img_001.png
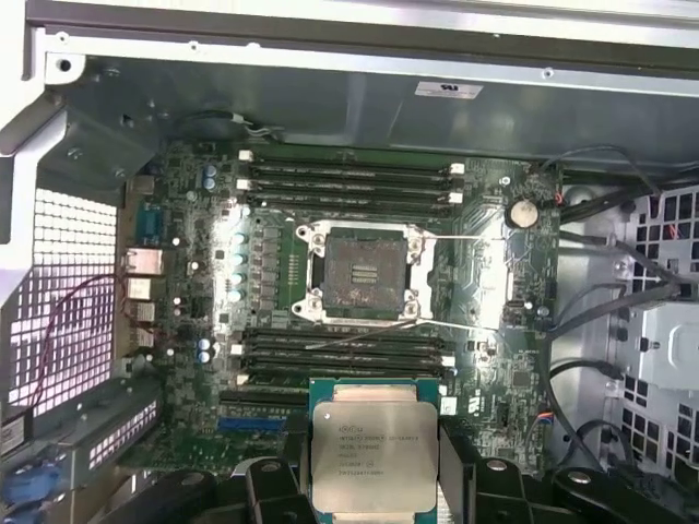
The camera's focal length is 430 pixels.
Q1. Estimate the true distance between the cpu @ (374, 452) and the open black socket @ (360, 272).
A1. 183 mm.

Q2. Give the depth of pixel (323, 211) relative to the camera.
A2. 317 mm.

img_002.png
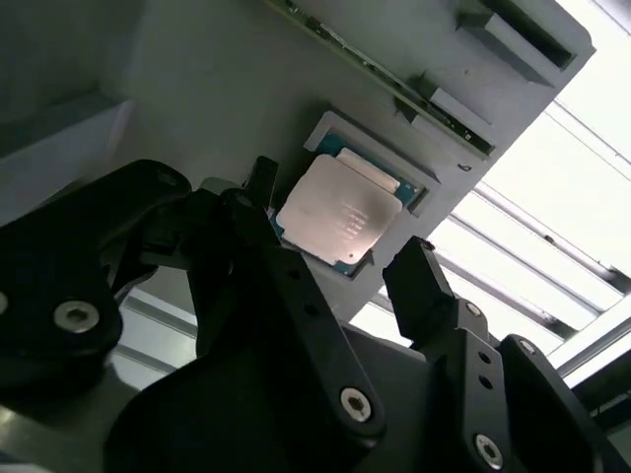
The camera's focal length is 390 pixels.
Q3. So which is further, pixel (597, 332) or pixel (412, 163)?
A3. Pixel (597, 332).

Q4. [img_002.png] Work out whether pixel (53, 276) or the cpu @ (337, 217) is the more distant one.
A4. The cpu @ (337, 217).

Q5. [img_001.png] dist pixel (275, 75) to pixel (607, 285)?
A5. 293 mm.

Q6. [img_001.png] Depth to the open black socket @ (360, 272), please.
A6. 317 mm.

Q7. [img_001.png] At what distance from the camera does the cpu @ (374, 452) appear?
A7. 143 mm.

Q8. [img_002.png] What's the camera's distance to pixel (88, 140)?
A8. 142 mm.

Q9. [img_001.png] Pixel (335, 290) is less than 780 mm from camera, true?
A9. Yes.

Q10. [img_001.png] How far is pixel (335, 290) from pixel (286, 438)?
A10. 191 mm.

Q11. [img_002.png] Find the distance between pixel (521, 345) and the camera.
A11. 106 mm.

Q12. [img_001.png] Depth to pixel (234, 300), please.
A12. 311 mm.

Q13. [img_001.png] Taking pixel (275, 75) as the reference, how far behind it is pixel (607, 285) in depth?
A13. 144 mm.

